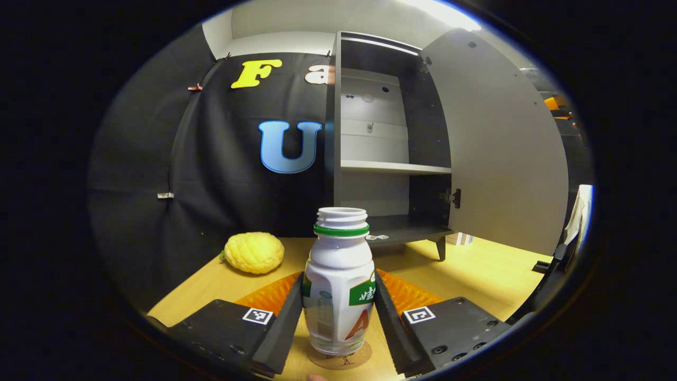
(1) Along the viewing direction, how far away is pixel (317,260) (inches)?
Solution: about 4.0 inches
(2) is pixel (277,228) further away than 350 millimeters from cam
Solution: yes
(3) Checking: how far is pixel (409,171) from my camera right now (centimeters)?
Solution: about 45.4 centimeters
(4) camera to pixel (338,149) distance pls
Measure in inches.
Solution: about 14.2 inches
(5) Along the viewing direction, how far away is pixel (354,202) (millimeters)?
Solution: about 648 millimeters
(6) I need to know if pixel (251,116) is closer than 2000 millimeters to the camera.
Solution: yes
